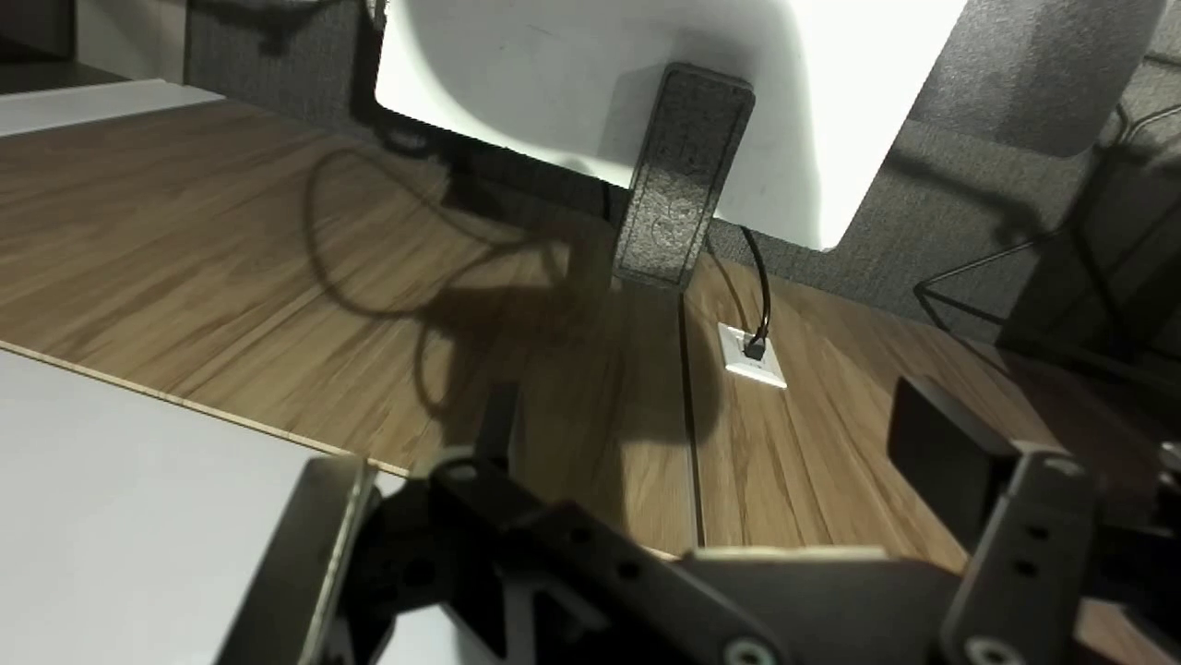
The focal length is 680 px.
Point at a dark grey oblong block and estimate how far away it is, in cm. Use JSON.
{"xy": [703, 109], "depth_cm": 38.2}
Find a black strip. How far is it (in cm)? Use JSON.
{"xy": [686, 375], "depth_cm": 82.9}
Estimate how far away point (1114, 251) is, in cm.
126.4
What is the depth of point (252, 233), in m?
0.830
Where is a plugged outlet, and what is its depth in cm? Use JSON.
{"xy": [760, 370], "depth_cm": 90.9}
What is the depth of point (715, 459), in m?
0.684
